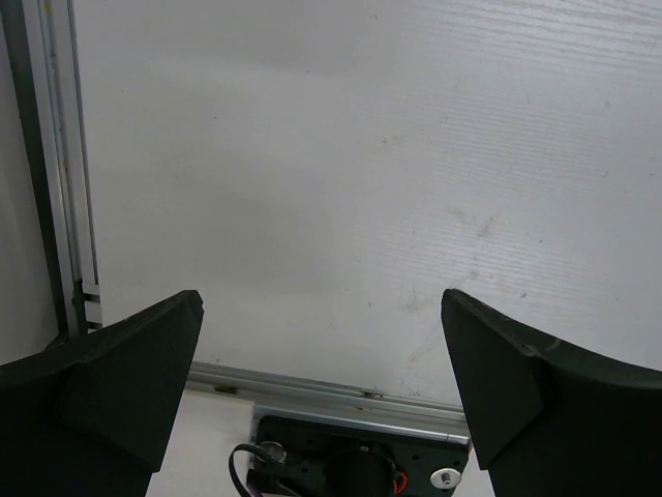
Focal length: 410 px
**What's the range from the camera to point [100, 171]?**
About 28.1 cm

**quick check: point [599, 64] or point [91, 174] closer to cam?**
Point [599, 64]

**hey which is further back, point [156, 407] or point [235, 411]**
Point [235, 411]

